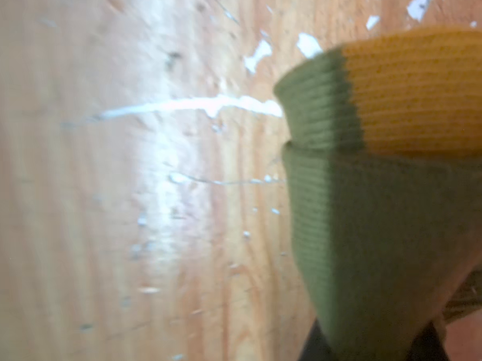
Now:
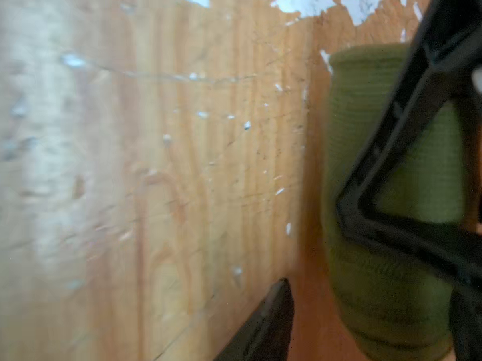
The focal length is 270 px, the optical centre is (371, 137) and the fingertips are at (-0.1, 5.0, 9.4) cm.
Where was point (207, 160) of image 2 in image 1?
[279, 251]
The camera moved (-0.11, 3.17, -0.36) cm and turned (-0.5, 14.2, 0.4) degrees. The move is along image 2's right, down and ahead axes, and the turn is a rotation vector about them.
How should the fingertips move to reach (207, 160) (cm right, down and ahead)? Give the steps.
Same point in image 1: (279, 251)
Lens distortion: small
Corrected for the turn = (279, 251) rotated by (0.5, -14.2, -0.4) degrees = (197, 264)
Disparity in y = 264 − 160 = 104 px
Pixels from centre = 264 − 137 = 127 px
Depth = (focal length × move down − pixels from centre × move ahead) ÷ disparity = (270 × 3.17 − 127 × (-0.36)) ÷ 104 = (855.9 − (-45.72)) ÷ 104 = 901.62 ÷ 104 = 8.7 cm
Right of the camera = (x − centre x) × depth ÷ focal length = (207 − 371) × 8.7 ÷ 270 = -5.3 cm
Down from the camera = (y − centre y) × depth ÷ focal length = (160 − 137) × 8.7 ÷ 270 = 0.7 cm
Offset = (right, down, depth) − fingertips = (-5.3, 0.7, 8.7) − (-0.1, 5.0, 9.4) = (-5.2, -4.3, -0.7) cm
Between the fingers? no
